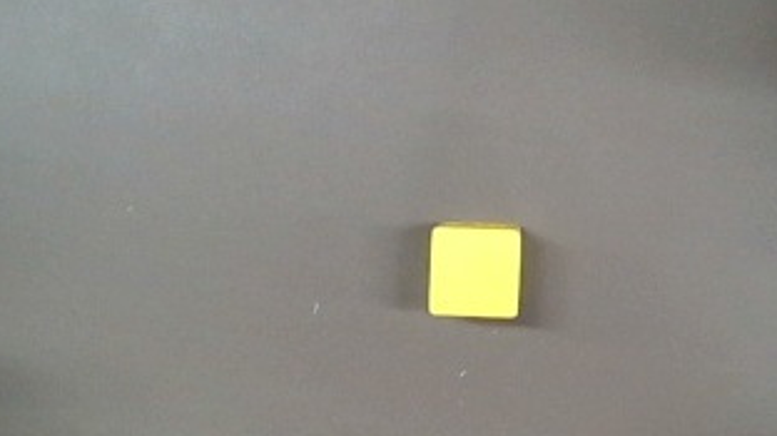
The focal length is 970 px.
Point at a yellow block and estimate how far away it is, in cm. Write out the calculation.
Position in the image: (474, 255)
Endpoints: (475, 225), (475, 317)
Apparent span = 317 - 225 = 92 px
Actual span ≈ 5.1 cm
Distance = focal length * actual span / apparent span = 970 * 5.1 / 92 = 53.8 cm
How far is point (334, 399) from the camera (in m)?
0.593
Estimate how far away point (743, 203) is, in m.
0.570
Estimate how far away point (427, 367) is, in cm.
58.8
